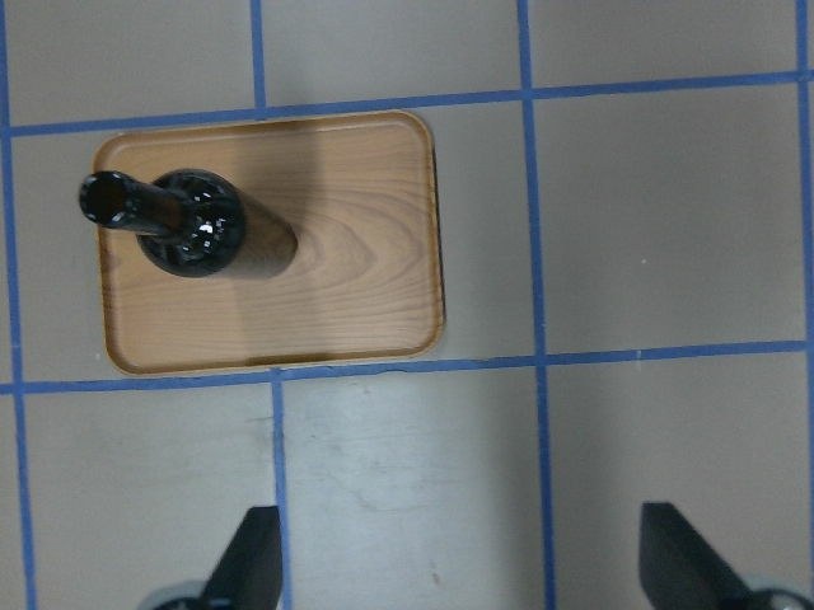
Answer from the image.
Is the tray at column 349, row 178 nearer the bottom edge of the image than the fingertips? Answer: no
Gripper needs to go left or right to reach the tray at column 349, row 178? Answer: left
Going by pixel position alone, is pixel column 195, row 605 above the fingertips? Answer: no
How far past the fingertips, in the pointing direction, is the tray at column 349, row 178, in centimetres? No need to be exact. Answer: around 39 centimetres
